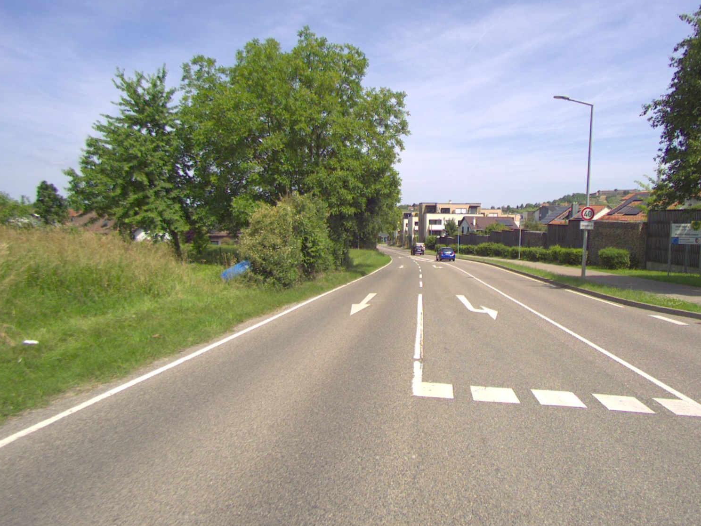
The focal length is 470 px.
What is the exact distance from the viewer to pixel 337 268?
22.7 meters

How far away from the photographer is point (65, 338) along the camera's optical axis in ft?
21.0

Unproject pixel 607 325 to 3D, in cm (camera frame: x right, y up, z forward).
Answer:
(520, -121, 920)

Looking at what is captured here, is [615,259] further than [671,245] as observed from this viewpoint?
Yes

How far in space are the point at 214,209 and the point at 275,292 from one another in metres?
10.4

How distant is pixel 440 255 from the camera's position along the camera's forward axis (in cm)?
5018

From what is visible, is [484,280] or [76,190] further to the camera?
[76,190]

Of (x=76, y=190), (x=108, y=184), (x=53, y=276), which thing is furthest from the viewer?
(x=76, y=190)

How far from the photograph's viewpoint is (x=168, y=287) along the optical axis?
10.6 metres

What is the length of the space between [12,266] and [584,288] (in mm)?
16695

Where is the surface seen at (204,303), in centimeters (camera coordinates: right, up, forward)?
(-310, -83, 1015)

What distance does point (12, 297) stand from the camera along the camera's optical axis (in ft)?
22.4

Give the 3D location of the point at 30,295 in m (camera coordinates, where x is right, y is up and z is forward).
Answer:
(-4.56, -0.44, 6.94)

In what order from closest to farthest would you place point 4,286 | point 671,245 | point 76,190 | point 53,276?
point 4,286 < point 53,276 < point 76,190 < point 671,245

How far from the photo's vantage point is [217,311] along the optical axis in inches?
350

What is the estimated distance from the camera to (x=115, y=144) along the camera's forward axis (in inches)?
847

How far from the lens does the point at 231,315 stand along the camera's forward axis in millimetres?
9079

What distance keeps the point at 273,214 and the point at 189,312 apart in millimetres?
6193

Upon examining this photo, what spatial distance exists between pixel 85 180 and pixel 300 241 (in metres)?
13.6

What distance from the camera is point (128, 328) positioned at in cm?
733

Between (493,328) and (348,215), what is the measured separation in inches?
648

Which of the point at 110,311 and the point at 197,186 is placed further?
the point at 197,186

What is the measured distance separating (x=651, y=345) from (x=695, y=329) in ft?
8.45
